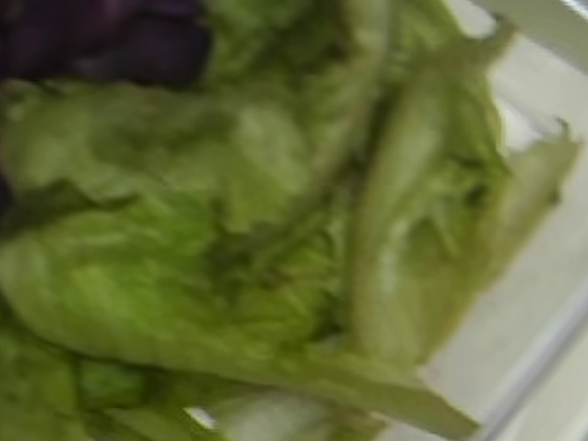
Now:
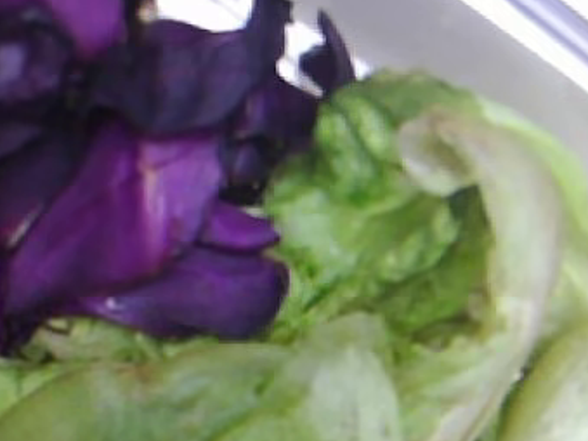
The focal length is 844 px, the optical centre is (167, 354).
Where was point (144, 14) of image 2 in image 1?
out of view
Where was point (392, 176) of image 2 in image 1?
out of view
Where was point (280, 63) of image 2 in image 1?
out of view
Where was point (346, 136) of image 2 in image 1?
out of view
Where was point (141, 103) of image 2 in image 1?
out of view
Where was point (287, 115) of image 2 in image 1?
out of view
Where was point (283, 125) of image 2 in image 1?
out of view
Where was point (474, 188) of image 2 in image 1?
out of view
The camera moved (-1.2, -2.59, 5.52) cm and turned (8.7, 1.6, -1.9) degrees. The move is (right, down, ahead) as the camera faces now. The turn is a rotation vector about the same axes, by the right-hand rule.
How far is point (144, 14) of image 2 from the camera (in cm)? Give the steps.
Same point in image 1: out of view, so can't triangulate
Depth ≈ 12.5 cm
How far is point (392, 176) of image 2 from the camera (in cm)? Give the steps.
Same point in image 1: out of view, so can't triangulate
Depth ≈ 11.4 cm
